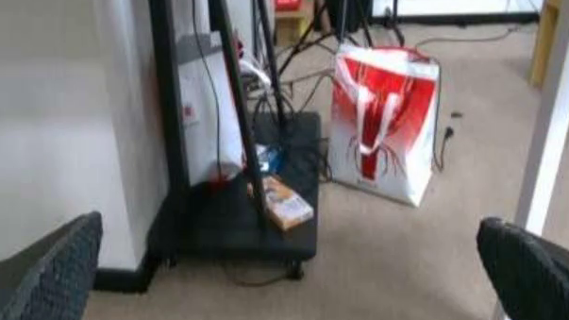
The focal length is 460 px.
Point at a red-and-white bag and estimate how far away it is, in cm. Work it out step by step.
Pixel: (387, 86)
Opposite edges: (331, 120), (435, 129)
Span in the image = √((435 - 331)² + (129 - 120)²) = 104 px
Real span ≈ 28.7 cm
Distance = focal length · real span / span in the image = 460 · 28.7 / 104 = 126.9 cm
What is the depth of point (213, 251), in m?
1.09
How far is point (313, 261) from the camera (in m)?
1.14
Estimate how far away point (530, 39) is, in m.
2.38
